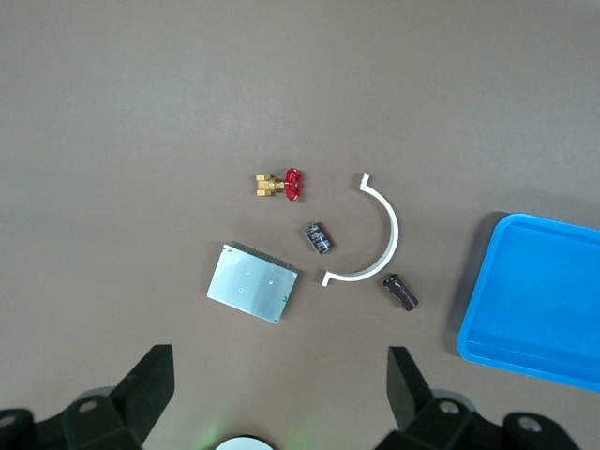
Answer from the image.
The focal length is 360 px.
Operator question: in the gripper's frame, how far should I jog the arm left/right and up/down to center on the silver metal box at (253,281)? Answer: Aligning the claw with the silver metal box at (253,281) in gripper coordinates takes 7.3 cm left and 6.4 cm down.
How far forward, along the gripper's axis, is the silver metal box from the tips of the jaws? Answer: Around 43.6 cm to go.
